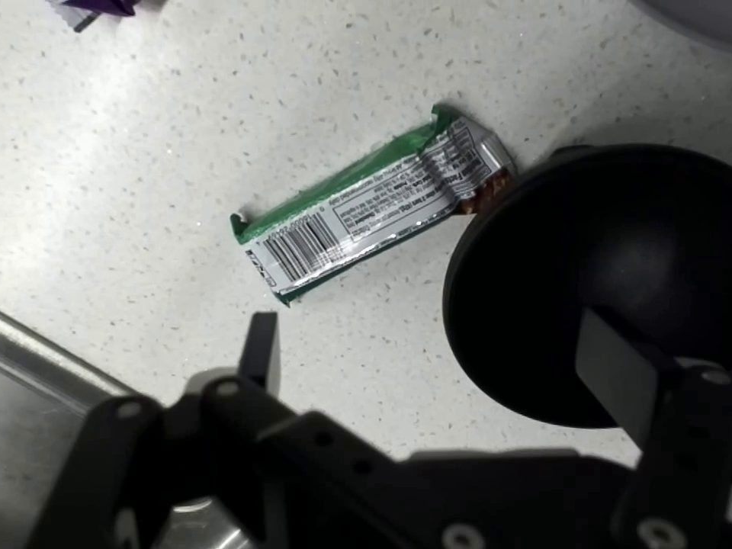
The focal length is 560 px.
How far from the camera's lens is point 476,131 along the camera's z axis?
245 mm

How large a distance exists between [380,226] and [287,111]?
0.067 metres

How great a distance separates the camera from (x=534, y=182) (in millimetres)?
201

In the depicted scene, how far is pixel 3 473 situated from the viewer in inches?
22.69

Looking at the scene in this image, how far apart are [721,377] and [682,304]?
0.455ft

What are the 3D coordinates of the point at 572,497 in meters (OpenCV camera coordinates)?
(0.030, 0.033, 0.086)

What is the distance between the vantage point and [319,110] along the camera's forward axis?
0.249m

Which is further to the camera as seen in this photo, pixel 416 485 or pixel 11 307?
pixel 11 307

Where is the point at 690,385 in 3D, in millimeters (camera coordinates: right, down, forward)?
(62, 21, 111)

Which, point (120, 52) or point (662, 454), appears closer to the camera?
point (662, 454)

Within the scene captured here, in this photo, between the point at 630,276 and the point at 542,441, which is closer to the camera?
the point at 630,276

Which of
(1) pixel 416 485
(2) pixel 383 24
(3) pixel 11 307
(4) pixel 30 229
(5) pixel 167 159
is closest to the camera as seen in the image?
(1) pixel 416 485

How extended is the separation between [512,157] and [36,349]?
0.967ft

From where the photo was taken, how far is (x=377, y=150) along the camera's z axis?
24.8 centimetres

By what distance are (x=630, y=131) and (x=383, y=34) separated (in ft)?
0.371

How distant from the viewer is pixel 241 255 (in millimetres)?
288

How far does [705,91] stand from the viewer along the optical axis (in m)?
0.237

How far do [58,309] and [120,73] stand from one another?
147 millimetres

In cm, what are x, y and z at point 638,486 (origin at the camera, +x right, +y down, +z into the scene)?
(3.8, 2.9, 8.1)

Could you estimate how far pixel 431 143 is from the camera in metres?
0.236

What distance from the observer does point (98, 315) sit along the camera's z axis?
1.026 feet

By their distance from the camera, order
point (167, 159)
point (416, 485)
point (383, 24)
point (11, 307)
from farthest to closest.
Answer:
point (11, 307)
point (167, 159)
point (383, 24)
point (416, 485)

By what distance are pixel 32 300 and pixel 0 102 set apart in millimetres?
115
